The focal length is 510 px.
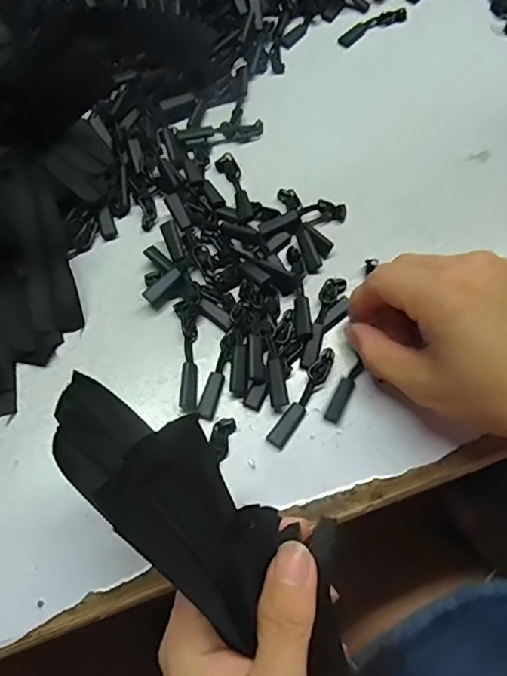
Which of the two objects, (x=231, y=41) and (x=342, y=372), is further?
(x=231, y=41)

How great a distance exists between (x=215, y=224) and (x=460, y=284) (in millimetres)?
149

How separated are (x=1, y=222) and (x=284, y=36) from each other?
0.239 metres

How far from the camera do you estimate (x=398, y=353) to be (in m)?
0.232

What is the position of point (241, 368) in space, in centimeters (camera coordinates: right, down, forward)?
(-0.6, 1.6, 26.0)

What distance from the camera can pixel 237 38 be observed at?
356mm

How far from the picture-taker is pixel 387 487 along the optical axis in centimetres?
24.6

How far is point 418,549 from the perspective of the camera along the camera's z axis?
539 millimetres

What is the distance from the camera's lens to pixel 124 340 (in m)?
0.275

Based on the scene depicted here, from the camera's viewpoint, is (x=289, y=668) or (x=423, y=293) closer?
(x=289, y=668)

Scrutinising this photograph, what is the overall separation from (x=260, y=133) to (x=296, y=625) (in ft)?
0.926

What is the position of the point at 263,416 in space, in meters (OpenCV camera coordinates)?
(0.005, 0.040, 0.257)

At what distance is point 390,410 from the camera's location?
257 millimetres

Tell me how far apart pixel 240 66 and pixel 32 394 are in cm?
26.0

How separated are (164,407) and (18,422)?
74mm

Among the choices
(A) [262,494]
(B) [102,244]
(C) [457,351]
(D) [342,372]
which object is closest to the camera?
(C) [457,351]

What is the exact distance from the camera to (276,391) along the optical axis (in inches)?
9.99

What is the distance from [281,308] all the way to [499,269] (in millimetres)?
112

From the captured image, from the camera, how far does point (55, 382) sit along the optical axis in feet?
0.866

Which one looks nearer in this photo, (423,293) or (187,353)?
(423,293)

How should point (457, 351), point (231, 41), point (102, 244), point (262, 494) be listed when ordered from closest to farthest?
point (457, 351), point (262, 494), point (102, 244), point (231, 41)

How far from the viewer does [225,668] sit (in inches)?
6.88

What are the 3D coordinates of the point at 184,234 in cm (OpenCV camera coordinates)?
(-4.0, -6.0, 29.2)
